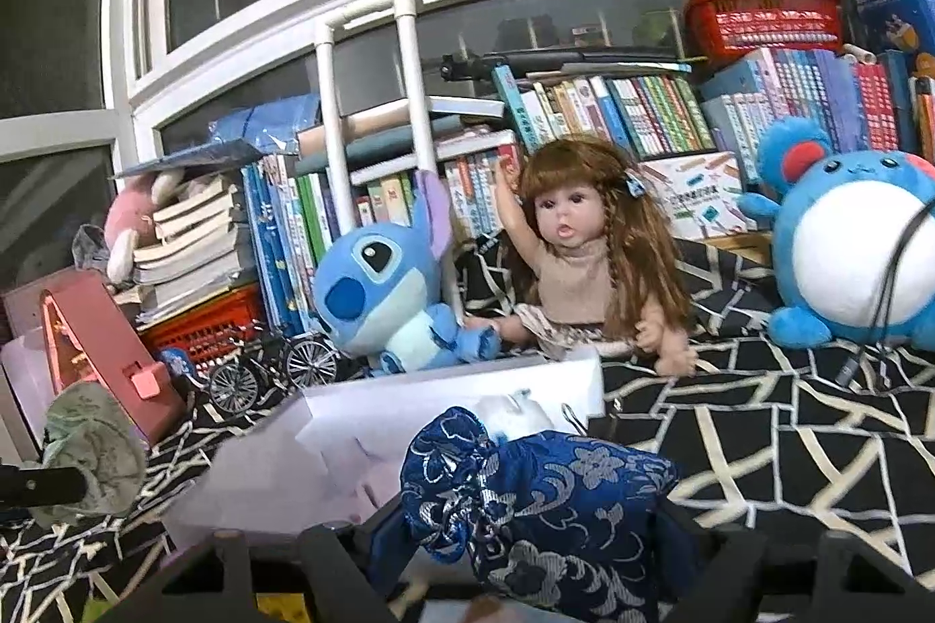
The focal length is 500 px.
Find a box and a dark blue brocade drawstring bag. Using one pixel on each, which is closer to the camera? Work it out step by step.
Box: pixel (696, 190), depth ≈ 52.1 cm
Dark blue brocade drawstring bag: pixel (550, 515), depth ≈ 13.7 cm
Compare the depths: 13.7 < 52.1
Answer: dark blue brocade drawstring bag
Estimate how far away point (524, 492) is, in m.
0.142
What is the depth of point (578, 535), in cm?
13.3
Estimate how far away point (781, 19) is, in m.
0.455
